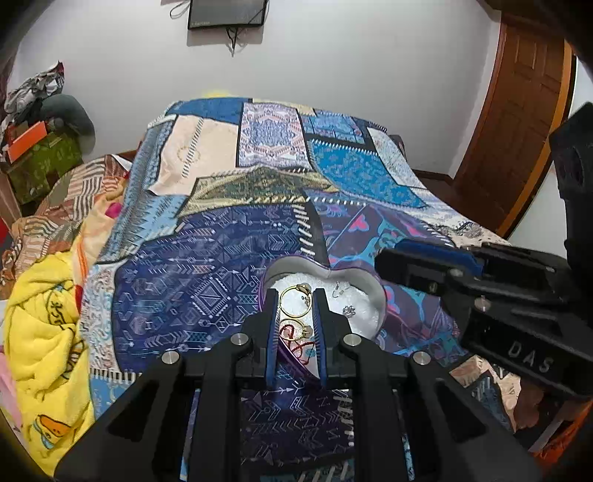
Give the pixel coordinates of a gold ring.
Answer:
(294, 301)

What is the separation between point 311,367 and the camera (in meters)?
0.133

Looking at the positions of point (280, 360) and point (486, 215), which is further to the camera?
point (486, 215)

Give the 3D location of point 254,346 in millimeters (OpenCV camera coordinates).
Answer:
(-16, 39, 76)

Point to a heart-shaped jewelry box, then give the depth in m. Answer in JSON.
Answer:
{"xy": [365, 287], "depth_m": 0.180}

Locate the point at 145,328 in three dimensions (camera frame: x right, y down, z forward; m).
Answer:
(-0.124, 0.073, 0.145)

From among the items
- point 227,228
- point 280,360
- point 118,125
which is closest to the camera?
point 280,360

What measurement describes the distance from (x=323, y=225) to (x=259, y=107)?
1.750ft

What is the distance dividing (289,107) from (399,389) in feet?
2.422

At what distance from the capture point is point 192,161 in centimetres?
41.3

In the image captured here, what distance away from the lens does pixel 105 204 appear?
0.354m

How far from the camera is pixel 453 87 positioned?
1.184 meters

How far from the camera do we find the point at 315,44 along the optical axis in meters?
0.930

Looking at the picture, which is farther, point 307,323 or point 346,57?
point 346,57

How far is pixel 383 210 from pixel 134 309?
31.4 centimetres

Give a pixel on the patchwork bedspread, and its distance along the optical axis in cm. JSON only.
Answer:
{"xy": [208, 259], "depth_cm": 19.4}

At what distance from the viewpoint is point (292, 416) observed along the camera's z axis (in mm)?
121

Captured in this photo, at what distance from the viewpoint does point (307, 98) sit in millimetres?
1185

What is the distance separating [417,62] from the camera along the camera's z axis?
1.043 metres

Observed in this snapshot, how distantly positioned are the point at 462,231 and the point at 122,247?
0.528 metres
